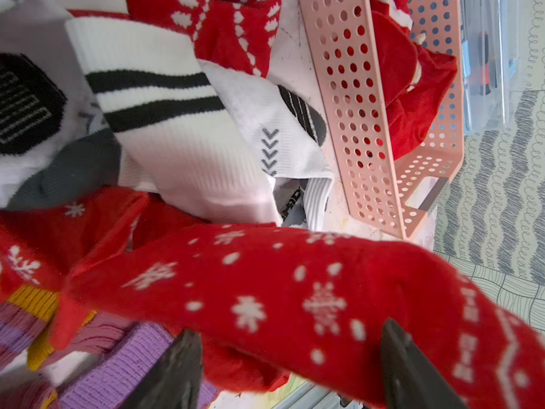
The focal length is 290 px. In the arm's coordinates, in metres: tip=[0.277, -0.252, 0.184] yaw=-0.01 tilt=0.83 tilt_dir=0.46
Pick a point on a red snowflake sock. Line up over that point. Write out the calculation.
Red snowflake sock: at (295, 295)
Going straight down, the gripper lands at: (291, 338)
Error right in the image ≈ 0.006 m
Error up in the image ≈ 0.011 m
Image right, in the arm's axes = (cos(yaw), sin(yaw)) = (cos(-0.01), sin(-0.01)) = (1.000, -0.010)
Image up, in the arm's axes = (-sin(yaw), cos(yaw)) = (0.010, 1.000)
Move = error right * image right + error up * image up = 0.006 * (1.000, -0.010) + 0.011 * (0.010, 1.000) = (0.006, 0.011) m
Goal = tip + move = (0.277, -0.252) + (0.006, 0.011) = (0.283, -0.241) m
Distance to move = sqrt(0.006^2 + 0.011^2) = 0.013 m
Lined up before the move (within 0.02 m)? 0.013 < 0.02, so yes
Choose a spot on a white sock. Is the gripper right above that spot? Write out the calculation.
White sock: at (169, 120)
Going straight down, the gripper lands at: (291, 338)
Error right in the image ≈ 0.001 m
Error up in the image ≈ 0.070 m
Image right, in the arm's axes = (cos(yaw), sin(yaw)) = (cos(-0.01), sin(-0.01)) = (1.000, -0.010)
Image up, in the arm's axes = (-sin(yaw), cos(yaw)) = (0.010, 1.000)
Move = error right * image right + error up * image up = 0.001 * (1.000, -0.010) + 0.070 * (0.010, 1.000) = (0.002, 0.070) m
Goal = tip + move = (0.277, -0.252) + (0.002, 0.070) = (0.279, -0.182) m
Distance to move = sqrt(0.002^2 + 0.070^2) = 0.070 m
Lined up (within 0.02 m)? 0.070 >= 0.02, so no
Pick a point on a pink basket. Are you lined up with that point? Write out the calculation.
Pink basket: at (379, 179)
Going straight down, the gripper lands at: (291, 338)
Error right in the image ≈ 0.235 m
Error up in the image ≈ 0.015 m
Image right, in the arm's axes = (cos(yaw), sin(yaw)) = (cos(-0.01), sin(-0.01)) = (1.000, -0.010)
Image up, in the arm's axes = (-sin(yaw), cos(yaw)) = (0.010, 1.000)
Move = error right * image right + error up * image up = 0.235 * (1.000, -0.010) + 0.015 * (0.010, 1.000) = (0.235, 0.013) m
Goal = tip + move = (0.277, -0.252) + (0.235, 0.013) = (0.512, -0.239) m
Distance to move = sqrt(0.235^2 + 0.013^2) = 0.235 m
Lined up (within 0.02 m)? 0.235 >= 0.02, so no
